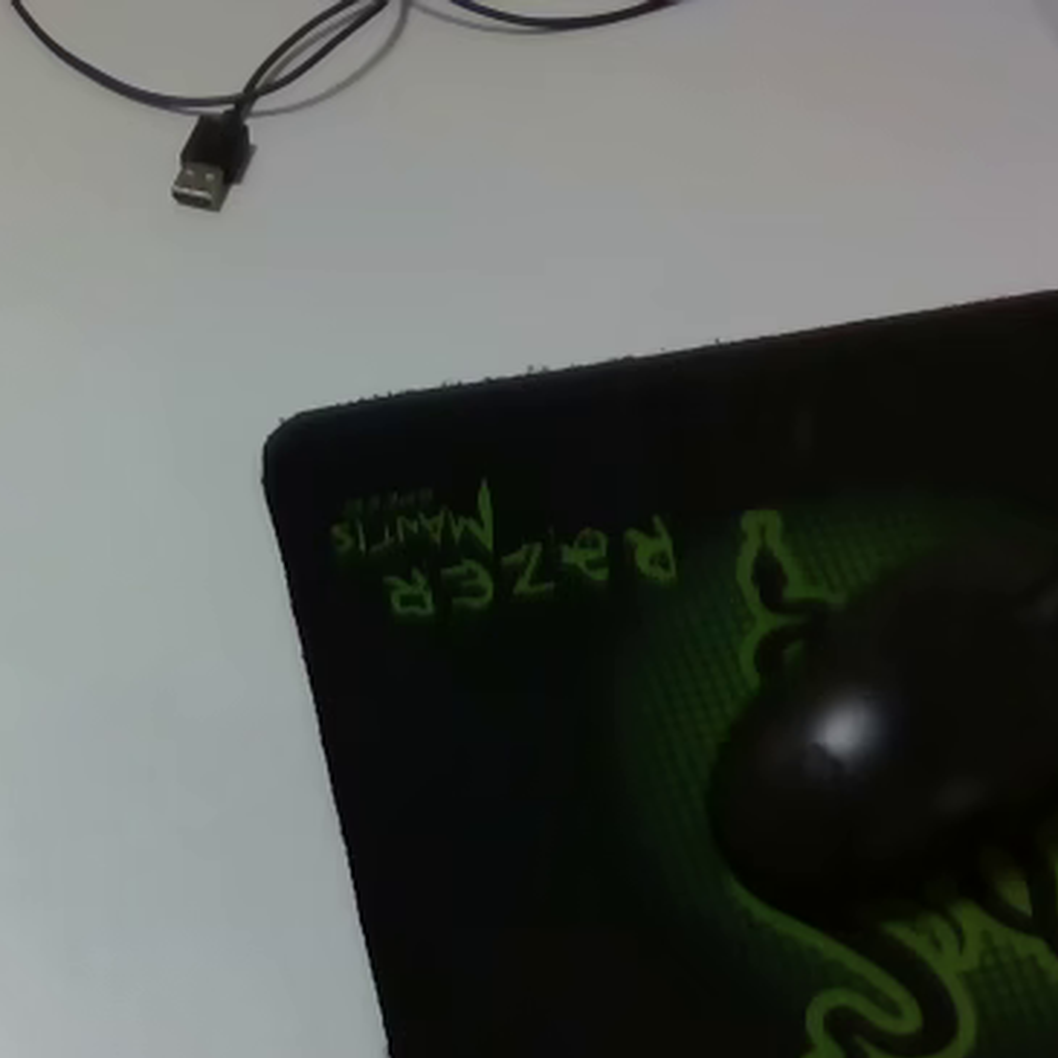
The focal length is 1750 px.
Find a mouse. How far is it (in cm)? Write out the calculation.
Location: (984, 694)
Opposite edges: (860, 596), (997, 844)
Span in pixels = sqrt((997 - 860)^2 + (844 - 596)^2) = 283 px
True span: about 5.9 cm
Distance from the camera = focal length * true span / span in pixels = 1750 * 5.9 / 283 = 36.5 cm
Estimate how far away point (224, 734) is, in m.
0.405
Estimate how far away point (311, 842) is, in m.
0.390
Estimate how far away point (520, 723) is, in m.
0.402
